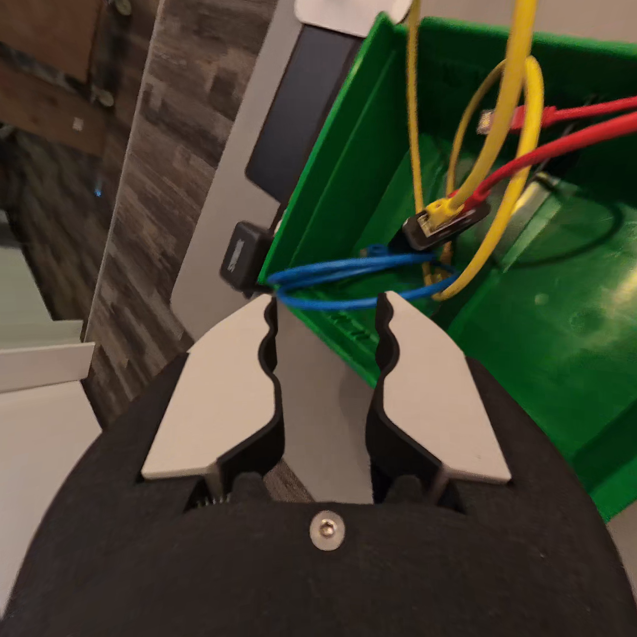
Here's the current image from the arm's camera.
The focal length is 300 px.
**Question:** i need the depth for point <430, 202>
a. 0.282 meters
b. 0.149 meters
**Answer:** a.

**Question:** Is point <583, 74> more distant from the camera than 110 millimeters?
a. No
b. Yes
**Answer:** b.

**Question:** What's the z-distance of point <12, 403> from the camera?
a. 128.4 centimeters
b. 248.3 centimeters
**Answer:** b.

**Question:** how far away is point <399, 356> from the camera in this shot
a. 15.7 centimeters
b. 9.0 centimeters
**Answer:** b.

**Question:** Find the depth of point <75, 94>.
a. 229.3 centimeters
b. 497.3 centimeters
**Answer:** a.

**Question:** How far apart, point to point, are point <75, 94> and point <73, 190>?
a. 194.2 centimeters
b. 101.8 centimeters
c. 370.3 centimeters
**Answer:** b.

